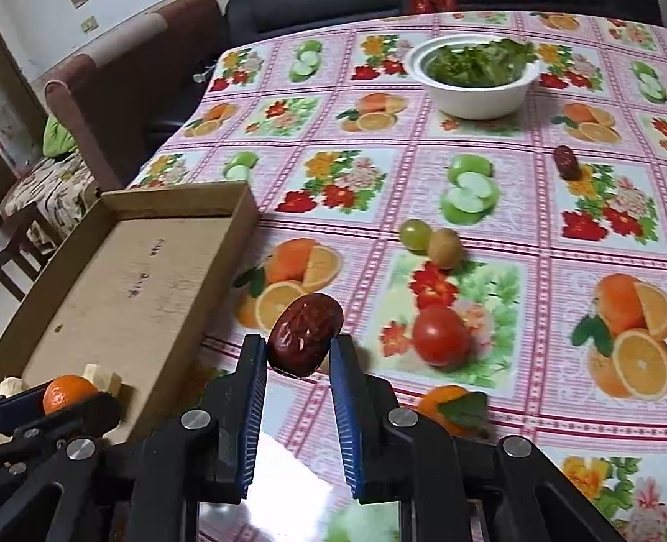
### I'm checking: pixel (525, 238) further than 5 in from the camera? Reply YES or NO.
YES

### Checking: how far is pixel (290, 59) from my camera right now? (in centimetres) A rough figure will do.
I'd say 51 cm.

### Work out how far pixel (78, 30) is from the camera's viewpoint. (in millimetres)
About 1795 mm.

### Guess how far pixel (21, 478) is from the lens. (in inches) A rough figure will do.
Pixel (21, 478) sits about 3 in away.

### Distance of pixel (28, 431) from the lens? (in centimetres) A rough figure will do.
10 cm.

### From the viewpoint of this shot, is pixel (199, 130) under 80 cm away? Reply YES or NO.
YES

